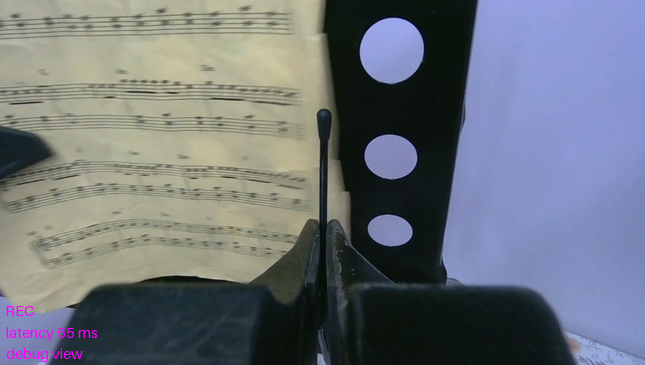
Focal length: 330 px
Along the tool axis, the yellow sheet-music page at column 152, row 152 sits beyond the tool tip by 4 centimeters.
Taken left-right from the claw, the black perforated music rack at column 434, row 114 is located 4 centimeters to the right.
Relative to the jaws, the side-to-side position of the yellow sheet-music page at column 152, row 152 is 9 centimeters to the left.
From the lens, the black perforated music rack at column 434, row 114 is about 12 centimeters away.
